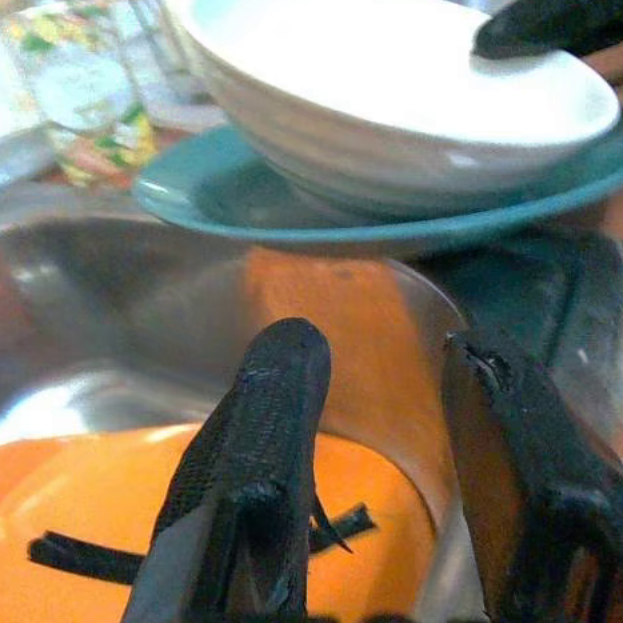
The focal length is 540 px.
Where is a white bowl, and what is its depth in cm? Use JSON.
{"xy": [387, 75], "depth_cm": 26.3}
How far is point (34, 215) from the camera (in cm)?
35.7
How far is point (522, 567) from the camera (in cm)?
6.4
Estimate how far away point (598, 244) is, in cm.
22.8
